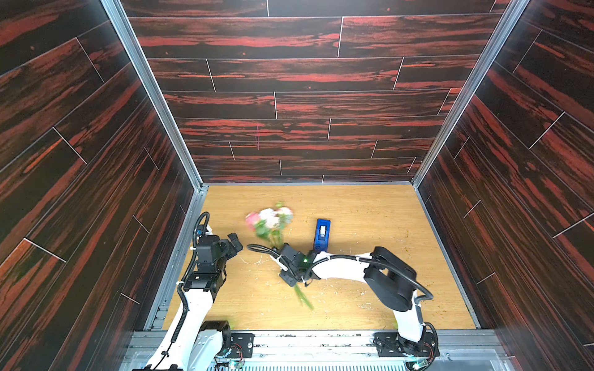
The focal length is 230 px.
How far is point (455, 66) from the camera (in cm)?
80.5
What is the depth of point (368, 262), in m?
0.52
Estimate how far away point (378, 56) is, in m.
0.77
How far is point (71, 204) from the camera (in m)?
0.56
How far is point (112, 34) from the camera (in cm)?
70.4
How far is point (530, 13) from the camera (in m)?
0.66
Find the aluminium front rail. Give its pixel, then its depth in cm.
(487, 350), 74.1 cm
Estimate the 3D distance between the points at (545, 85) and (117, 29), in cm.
123.7
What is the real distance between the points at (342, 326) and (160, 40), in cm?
113.5
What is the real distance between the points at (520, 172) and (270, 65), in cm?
85.6
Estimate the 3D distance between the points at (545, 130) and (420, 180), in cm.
61.2
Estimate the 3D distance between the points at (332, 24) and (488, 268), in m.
0.96
